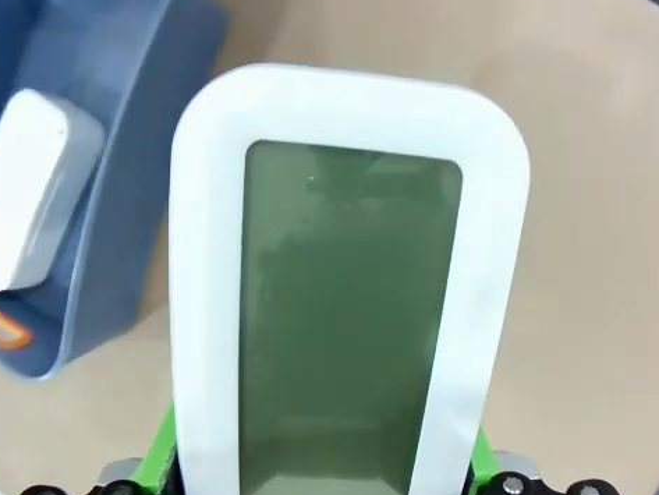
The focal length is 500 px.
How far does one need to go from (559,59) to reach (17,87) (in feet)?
1.354

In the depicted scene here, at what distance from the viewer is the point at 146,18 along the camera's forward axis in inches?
13.13

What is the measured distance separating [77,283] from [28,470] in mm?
276

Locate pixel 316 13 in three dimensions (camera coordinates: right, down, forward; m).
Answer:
(-0.010, -0.158, 0.316)

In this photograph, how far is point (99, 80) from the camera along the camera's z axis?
1.127ft

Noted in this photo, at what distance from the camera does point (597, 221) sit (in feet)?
0.943

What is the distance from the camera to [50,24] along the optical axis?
351mm

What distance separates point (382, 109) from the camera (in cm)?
8.7

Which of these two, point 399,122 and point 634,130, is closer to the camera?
point 399,122

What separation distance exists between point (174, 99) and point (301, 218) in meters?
0.230

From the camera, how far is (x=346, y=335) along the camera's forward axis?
0.316 ft

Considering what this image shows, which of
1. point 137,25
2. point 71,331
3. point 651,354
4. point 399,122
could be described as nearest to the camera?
point 399,122

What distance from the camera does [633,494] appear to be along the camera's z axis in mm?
286

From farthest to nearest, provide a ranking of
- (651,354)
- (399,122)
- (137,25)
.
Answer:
(137,25) > (651,354) > (399,122)

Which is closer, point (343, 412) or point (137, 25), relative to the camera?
point (343, 412)

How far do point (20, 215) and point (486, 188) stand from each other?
319mm

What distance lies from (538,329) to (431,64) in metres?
0.182

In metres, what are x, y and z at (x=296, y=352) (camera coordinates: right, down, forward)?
(-0.007, 0.020, 0.097)

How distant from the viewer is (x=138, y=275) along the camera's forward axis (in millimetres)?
327

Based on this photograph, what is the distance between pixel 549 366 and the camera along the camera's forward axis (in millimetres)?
297

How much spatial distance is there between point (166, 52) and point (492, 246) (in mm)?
229

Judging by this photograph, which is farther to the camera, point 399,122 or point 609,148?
point 609,148

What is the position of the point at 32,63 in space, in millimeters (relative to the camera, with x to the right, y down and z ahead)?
(-250, -157, 354)
